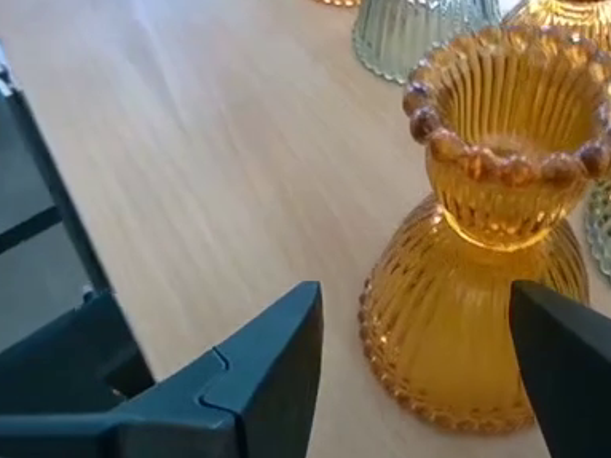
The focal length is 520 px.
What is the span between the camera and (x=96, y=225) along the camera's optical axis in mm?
200

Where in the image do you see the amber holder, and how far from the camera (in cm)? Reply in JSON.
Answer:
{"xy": [501, 240], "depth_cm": 10.0}

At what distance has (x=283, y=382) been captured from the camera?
0.074 m

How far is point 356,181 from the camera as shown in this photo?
0.192m

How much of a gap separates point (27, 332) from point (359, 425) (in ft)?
4.733

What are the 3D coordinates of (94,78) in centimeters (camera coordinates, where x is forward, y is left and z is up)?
(25.1, 9.5, 6.9)

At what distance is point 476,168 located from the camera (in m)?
0.084

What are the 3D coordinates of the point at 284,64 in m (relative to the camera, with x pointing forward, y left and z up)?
(0.237, 0.009, 0.074)

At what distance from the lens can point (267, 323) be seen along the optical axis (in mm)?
85

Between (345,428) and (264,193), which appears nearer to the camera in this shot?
(345,428)

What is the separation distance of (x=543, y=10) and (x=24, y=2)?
272 mm

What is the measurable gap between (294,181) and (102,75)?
11.6 centimetres

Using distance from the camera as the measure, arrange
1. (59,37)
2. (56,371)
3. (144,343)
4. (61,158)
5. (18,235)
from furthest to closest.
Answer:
(18,235), (56,371), (59,37), (61,158), (144,343)

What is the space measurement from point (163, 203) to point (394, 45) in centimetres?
11.2

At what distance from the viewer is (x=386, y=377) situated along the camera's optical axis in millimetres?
143

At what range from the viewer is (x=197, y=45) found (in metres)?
0.254

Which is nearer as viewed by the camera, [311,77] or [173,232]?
[173,232]

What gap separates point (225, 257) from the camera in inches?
7.17
